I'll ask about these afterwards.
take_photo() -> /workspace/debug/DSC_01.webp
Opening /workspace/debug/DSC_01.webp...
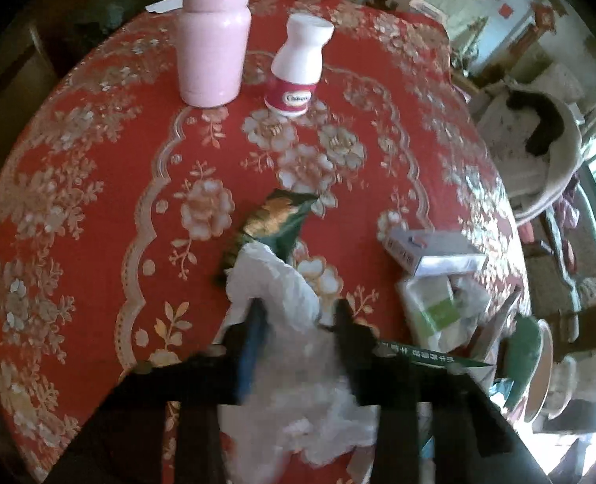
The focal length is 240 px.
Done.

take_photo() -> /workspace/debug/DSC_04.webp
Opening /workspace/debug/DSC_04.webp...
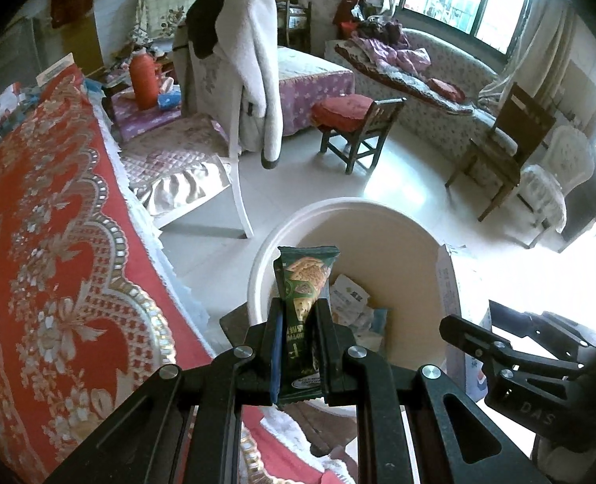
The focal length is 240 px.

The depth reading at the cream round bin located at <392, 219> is 31.9 centimetres.
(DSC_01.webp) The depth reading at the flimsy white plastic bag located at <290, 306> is 11.7 centimetres.
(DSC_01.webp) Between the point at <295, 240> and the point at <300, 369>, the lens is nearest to the point at <300, 369>.
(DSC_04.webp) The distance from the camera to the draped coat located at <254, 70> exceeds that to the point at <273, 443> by 30.5 centimetres.
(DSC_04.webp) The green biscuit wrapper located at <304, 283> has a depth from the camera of 11.8 centimetres.
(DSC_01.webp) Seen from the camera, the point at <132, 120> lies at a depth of 19.0 centimetres.
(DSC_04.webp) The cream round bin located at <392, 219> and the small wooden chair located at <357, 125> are 98.1 centimetres apart.
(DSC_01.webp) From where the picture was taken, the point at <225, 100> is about 21.6 centimetres away.
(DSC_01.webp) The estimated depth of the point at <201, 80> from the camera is 18.2 centimetres.
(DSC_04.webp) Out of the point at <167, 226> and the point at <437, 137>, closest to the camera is the point at <167, 226>.
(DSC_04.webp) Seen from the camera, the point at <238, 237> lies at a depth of 108.8 centimetres.
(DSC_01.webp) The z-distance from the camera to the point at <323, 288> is 18.0 centimetres.
